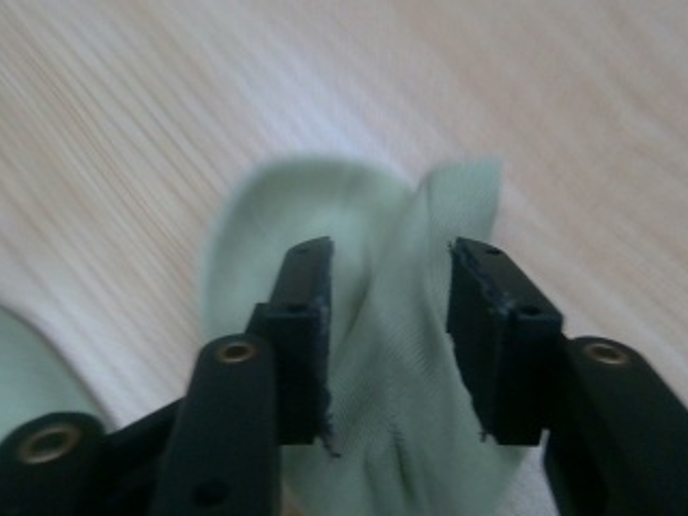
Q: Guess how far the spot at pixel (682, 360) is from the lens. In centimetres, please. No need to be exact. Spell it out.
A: thirteen centimetres
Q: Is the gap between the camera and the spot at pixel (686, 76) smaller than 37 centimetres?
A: yes
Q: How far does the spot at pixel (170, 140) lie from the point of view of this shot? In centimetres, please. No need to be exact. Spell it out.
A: fourteen centimetres
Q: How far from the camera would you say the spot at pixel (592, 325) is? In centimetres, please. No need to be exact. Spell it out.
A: thirteen centimetres
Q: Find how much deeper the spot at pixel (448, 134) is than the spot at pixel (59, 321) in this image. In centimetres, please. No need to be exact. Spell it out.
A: three centimetres
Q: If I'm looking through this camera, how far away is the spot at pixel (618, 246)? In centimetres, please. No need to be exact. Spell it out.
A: fourteen centimetres
